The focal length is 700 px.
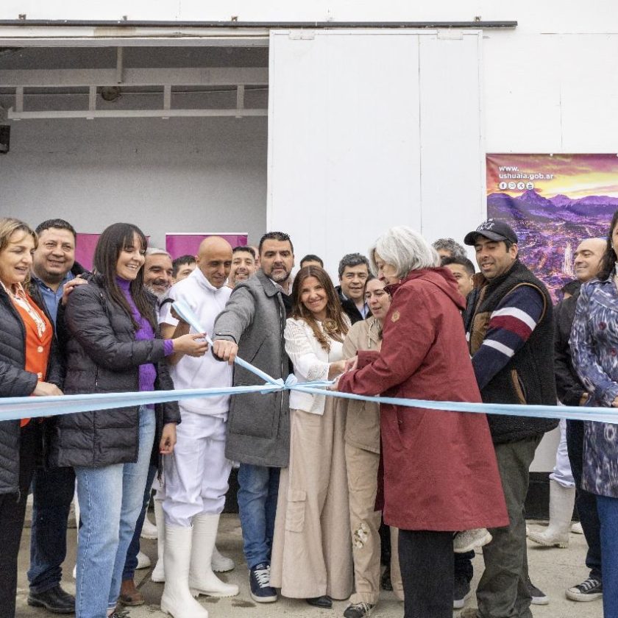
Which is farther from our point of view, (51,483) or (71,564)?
(71,564)

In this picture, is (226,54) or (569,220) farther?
(226,54)

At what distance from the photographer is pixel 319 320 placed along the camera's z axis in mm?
4109

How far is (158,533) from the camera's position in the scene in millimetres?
4164

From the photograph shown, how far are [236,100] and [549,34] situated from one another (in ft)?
12.3

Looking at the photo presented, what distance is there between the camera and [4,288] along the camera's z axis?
2924 mm

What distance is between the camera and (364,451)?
150 inches

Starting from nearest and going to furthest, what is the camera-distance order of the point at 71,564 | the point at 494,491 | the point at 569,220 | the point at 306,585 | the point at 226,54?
the point at 494,491 → the point at 306,585 → the point at 71,564 → the point at 569,220 → the point at 226,54

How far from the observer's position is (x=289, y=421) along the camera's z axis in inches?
156

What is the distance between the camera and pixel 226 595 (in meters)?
3.93

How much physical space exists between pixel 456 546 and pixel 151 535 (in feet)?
9.35

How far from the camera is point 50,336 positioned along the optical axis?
3170 millimetres

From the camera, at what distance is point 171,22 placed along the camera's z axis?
20.2 ft

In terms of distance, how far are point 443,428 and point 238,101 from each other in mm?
6146

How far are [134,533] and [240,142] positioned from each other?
19.1ft

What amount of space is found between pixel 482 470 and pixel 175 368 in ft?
5.86

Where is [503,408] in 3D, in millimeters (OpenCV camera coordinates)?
(781, 400, 2828)

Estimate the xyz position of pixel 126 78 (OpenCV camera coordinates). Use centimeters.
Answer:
(-208, -262, 800)

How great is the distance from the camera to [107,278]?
3.30 meters

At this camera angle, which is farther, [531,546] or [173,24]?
[173,24]

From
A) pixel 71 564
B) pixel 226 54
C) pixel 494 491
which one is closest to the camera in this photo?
pixel 494 491

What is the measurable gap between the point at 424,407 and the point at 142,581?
2310 millimetres

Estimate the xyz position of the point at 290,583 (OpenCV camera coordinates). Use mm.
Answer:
(-97, 1470, 3779)
